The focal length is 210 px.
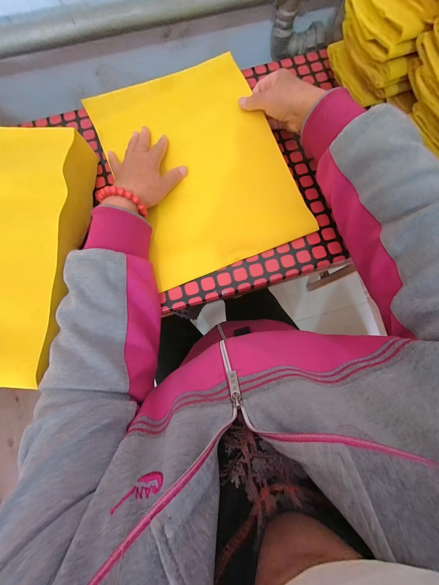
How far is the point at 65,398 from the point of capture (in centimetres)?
20.2

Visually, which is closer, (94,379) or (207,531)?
(207,531)

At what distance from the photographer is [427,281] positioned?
0.19 metres

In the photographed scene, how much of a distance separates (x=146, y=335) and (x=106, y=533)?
6.89 inches

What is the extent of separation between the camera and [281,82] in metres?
0.30

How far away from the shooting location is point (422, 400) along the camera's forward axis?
156mm

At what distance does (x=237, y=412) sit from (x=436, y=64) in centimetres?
43.6

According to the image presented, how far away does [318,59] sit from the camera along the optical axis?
39.7 centimetres

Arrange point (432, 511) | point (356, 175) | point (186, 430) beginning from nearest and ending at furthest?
point (432, 511), point (186, 430), point (356, 175)

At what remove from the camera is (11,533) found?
0.465ft

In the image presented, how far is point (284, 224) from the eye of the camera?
1.089 feet

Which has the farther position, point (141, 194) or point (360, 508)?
point (141, 194)

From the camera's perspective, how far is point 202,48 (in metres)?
0.44

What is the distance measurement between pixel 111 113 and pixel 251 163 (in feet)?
0.89

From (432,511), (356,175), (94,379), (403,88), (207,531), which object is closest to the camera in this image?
(432,511)

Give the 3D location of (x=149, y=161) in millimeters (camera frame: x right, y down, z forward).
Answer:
(-105, -196, 311)

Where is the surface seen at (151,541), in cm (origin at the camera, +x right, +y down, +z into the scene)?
(-3.9, 14.4, 12.0)

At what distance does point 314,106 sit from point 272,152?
0.252 feet

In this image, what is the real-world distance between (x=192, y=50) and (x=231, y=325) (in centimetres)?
59.4

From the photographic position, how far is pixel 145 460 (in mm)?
179

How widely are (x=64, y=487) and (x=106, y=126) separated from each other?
1.647 feet

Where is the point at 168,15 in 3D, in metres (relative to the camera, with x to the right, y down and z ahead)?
(-0.087, -0.475, 0.355)

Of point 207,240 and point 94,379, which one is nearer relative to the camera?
point 94,379
